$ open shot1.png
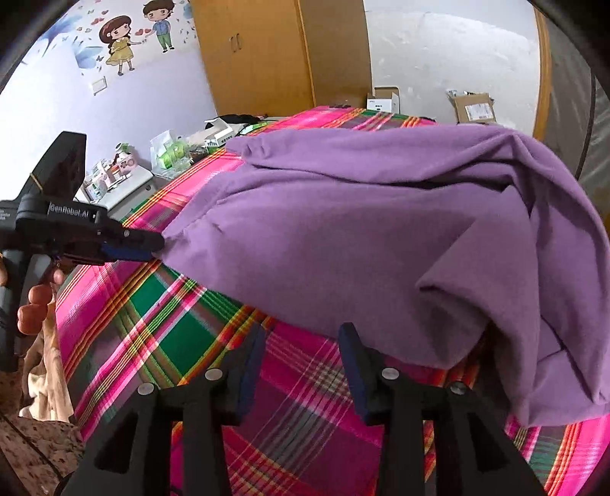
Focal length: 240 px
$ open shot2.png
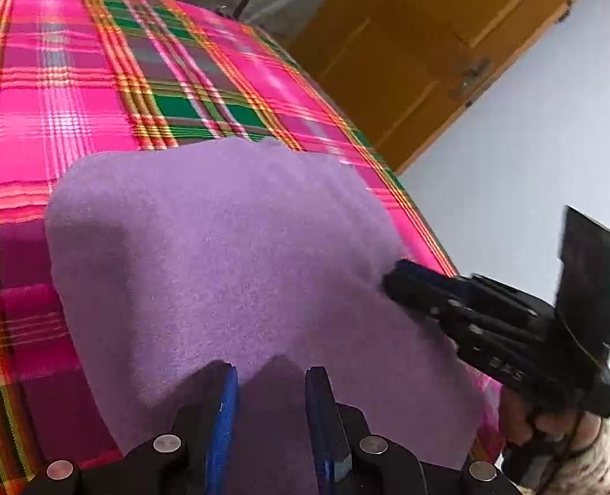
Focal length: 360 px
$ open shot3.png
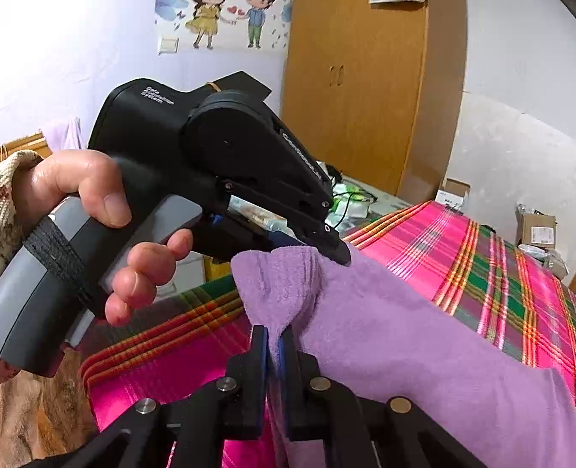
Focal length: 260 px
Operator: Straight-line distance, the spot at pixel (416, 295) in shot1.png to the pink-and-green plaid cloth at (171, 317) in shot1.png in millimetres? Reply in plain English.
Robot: Estimated: 175 mm.
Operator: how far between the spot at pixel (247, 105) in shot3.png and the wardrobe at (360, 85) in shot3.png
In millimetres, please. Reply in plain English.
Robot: About 1082 mm apart.
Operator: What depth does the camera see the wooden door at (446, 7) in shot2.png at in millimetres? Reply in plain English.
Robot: Roughly 1047 mm.
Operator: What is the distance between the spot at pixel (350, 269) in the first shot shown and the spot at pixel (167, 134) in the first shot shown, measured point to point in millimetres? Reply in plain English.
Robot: They're about 947 mm apart.
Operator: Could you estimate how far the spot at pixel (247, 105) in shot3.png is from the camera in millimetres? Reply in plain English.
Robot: About 96 mm from the camera.
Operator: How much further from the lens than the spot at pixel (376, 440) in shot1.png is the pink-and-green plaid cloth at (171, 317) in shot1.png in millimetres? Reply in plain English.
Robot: 70 mm behind.
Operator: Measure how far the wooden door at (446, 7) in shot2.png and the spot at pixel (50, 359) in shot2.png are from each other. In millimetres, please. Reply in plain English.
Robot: Looks like 1486 mm.
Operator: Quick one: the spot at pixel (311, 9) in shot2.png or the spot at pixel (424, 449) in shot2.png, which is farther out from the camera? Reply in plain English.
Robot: The spot at pixel (311, 9) in shot2.png, it's more distant.
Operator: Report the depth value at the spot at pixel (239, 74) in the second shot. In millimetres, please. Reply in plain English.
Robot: I'd estimate 381 mm.
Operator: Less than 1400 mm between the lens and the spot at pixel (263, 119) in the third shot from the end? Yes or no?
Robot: Yes
